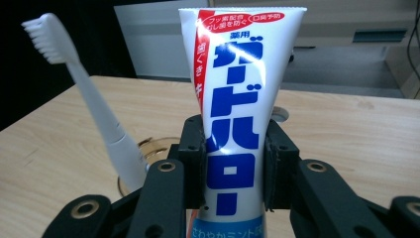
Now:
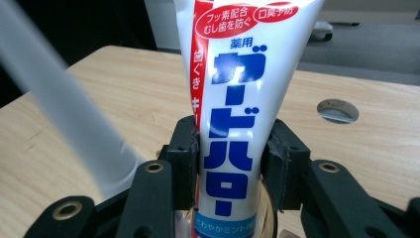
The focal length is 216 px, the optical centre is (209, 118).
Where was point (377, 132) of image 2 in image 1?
[300, 127]
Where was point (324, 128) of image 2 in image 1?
hidden
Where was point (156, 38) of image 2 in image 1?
[135, 66]
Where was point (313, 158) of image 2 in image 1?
hidden
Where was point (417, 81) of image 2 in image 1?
[364, 93]
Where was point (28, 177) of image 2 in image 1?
[29, 184]
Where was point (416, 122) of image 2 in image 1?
[325, 118]
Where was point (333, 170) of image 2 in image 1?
on the gripper
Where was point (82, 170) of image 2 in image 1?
[77, 174]
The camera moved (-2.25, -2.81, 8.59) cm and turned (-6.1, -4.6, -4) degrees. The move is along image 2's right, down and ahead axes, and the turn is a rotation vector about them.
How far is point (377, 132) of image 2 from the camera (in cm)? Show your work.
In image 1: (300, 127)
Lens distortion: small
Corrected for the turn = (300, 127) rotated by (6.1, 4.6, 4) degrees = (321, 111)
Parallax in x = 321 - 377 = -56 px
Pixels from centre = 321 - 209 = 112 px
Depth = (focal length × move right - pixels from centre × move ahead) / parallax = (216 × (-2.25) - 112 × 8.59) / (-56) = (-486 - 962.08) / (-56) = -1448.08 / (-56) = 25.9 cm
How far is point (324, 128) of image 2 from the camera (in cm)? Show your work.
In image 1: hidden, so can't triangulate
Estimated depth ≈ 26.6 cm
